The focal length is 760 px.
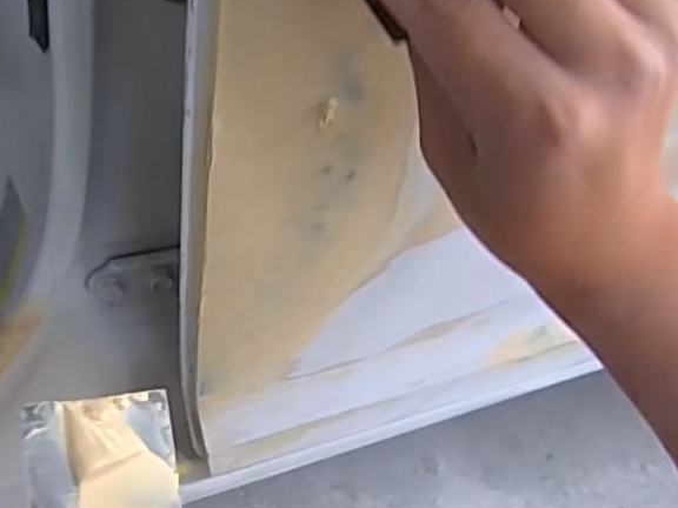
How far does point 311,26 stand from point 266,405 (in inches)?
12.76

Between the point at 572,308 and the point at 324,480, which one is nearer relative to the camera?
the point at 572,308

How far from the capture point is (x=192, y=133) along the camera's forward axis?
290mm

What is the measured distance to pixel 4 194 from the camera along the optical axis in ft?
1.431

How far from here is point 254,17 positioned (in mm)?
257

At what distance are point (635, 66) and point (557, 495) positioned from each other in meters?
0.838

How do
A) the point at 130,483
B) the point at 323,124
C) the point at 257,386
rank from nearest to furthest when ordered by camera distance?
1. the point at 323,124
2. the point at 130,483
3. the point at 257,386

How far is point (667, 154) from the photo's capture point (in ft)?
1.400

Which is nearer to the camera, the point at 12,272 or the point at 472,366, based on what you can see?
the point at 12,272

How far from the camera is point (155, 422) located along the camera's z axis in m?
0.353

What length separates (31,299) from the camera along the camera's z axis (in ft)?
1.406

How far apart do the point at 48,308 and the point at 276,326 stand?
138mm

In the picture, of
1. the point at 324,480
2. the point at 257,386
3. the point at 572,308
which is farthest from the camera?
the point at 324,480

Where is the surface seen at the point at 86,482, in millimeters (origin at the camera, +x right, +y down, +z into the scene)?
(-108, 98, 317)

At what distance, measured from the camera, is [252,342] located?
17.05 inches

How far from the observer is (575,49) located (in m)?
0.200

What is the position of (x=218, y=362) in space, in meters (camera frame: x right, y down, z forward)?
(-0.071, 0.064, 0.444)

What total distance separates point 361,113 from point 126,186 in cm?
16.8

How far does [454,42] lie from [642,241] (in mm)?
99

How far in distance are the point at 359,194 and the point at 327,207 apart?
0.016 meters

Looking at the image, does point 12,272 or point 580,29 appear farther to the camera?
point 12,272

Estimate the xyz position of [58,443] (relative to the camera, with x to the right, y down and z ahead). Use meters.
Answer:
(-0.118, 0.080, 0.313)

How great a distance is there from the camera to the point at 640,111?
0.210 meters
